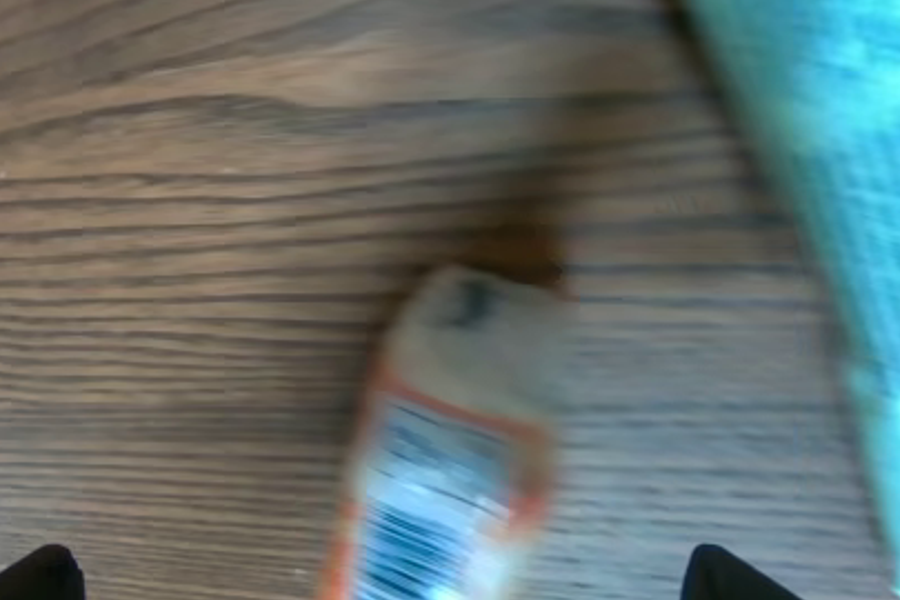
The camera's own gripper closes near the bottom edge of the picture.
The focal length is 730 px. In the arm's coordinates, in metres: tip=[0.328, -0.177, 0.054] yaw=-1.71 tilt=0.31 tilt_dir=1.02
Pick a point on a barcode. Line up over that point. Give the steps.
Barcode: pixel (414, 547)
Spot straight below the gripper: (417, 465)
Offset right in the picture ≈ 0.000 m
Offset up in the picture ≈ -0.016 m
Picture right, in the arm's axes = (cos(yaw), sin(yaw)) = (cos(-1.71), sin(-1.71)) = (-0.139, -0.990)
Picture up, in the arm's axes = (-sin(yaw), cos(yaw)) = (0.990, -0.139)
Move = offset right × picture right + offset up × picture up = 0.000 × (-0.139, -0.990) + (-0.016) × (0.990, -0.139) = (-0.016, 0.002) m
Goal = tip + move = (0.328, -0.177) + (-0.016, 0.002) = (0.312, -0.175) m
Distance to move = √((-0.016)² + 0.002²) = 0.016 m
Lined up already (within 0.02 m)? 0.016 < 0.02, so yes
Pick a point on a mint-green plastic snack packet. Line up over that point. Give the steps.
Mint-green plastic snack packet: pixel (892, 32)
Spot straight below the gripper: (417, 465)
Offset right in the picture ≈ 0.058 m
Offset up in the picture ≈ 0.069 m
Picture right, in the arm's axes = (cos(yaw), sin(yaw)) = (cos(-1.71), sin(-1.71)) = (-0.139, -0.990)
Picture up, in the arm's axes = (-sin(yaw), cos(yaw)) = (0.990, -0.139)
Move = offset right × picture right + offset up × picture up = 0.058 × (-0.139, -0.990) + 0.069 × (0.990, -0.139) = (0.060, -0.067) m
Goal = tip + move = (0.328, -0.177) + (0.060, -0.067) = (0.388, -0.244) m
Distance to move = √(0.060² + (-0.067)²) = 0.090 m
Lined up already (within 0.02 m)? 0.090 ≥ 0.02, so no
